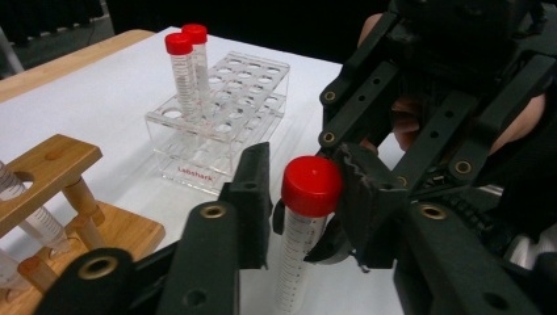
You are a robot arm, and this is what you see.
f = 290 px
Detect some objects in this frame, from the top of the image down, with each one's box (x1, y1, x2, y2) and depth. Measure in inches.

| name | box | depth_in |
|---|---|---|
| clear acrylic tube rack | [146, 51, 289, 194] | 11.2 |
| wooden tube rack | [0, 135, 166, 315] | 6.7 |

